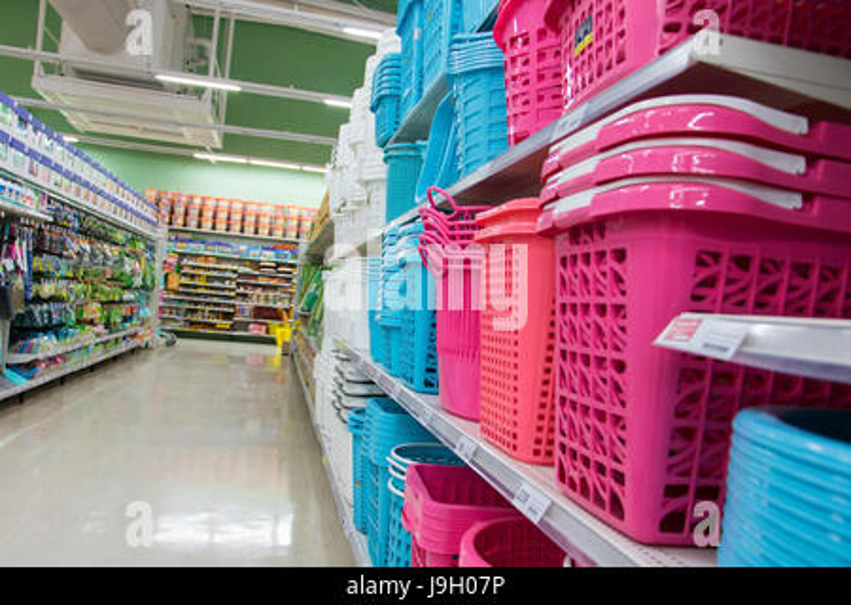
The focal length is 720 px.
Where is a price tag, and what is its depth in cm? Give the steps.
Position in the image: (708, 335)
Edges: (666, 333), (744, 339)
Size in the image = √((744 − 666)² + (339 − 333)²) = 78 px
Physical size ≈ 5.6 cm
Distance = focal length × physical size ÷ size in the image = 720 × 5.6 ÷ 78 = 51.7 cm
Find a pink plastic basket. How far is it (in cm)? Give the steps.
Position in the image: (517, 333)
Edges: (515, 201), (522, 460)
Size in the image = √((522 − 515)² + (460 − 201)²) = 259 px
Physical size ≈ 29.4 cm
Distance = focal length × physical size ÷ size in the image = 720 × 29.4 ÷ 259 = 81.7 cm
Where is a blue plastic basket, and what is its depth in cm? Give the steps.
Position in the image: (379, 450)
Edges: (373, 564), (392, 401)
Size in the image = √((392 − 373)² + (564 − 401)²) = 164 px
Physical size ≈ 30.8 cm
Distance = focal length × physical size ÷ size in the image = 720 × 30.8 ÷ 164 = 135.2 cm
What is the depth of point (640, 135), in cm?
62.6
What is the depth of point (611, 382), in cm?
65.5
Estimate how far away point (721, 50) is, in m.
0.614
